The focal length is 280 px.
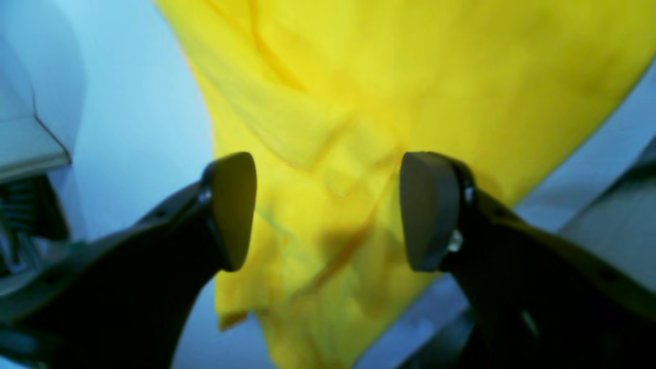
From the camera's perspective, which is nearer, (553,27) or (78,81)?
(553,27)

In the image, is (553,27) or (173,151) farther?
(173,151)

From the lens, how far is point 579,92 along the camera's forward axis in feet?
0.324

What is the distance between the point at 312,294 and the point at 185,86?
168mm

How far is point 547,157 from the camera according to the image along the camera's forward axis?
0.368 ft

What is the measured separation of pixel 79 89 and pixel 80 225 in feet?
1.013

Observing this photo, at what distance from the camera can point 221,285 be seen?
25.7 centimetres

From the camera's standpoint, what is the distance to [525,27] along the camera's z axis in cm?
9.8

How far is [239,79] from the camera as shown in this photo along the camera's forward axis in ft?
0.524

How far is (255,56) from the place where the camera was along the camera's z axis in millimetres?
153

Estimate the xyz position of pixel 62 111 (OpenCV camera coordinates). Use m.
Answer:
(-0.321, -0.090, 0.324)

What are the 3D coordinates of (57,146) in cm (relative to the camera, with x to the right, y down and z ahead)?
(-35.6, -5.3, 35.4)

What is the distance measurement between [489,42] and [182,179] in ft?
0.751

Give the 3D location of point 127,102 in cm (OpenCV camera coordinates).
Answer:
(-17.4, -7.2, 23.4)

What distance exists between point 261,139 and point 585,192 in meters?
0.161

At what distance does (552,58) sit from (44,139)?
517 mm

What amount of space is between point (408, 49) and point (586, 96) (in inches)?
2.66

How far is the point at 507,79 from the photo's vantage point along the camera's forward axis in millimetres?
108

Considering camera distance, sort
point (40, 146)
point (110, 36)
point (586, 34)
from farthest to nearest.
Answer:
point (40, 146), point (110, 36), point (586, 34)

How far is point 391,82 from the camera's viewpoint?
0.425ft

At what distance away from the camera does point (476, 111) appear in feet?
0.386

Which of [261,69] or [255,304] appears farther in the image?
[255,304]

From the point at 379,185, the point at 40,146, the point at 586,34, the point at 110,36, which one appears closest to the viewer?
the point at 586,34
